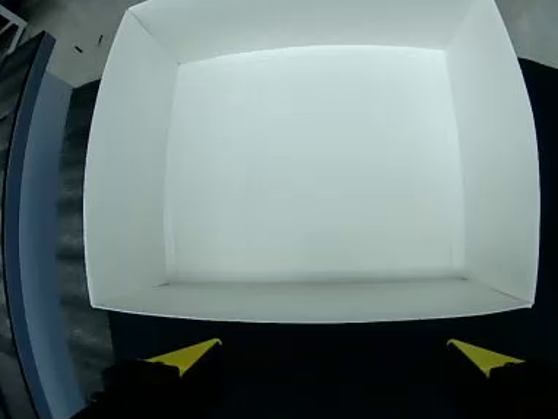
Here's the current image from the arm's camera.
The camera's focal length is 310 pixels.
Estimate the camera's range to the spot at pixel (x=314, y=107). 0.354 metres.
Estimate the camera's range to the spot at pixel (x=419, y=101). 0.332 metres.
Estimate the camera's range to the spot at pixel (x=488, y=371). 0.062 metres.
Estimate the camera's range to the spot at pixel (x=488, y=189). 0.256 metres.
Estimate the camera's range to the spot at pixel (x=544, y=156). 0.298 metres.
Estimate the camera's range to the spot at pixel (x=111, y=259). 0.273 metres.
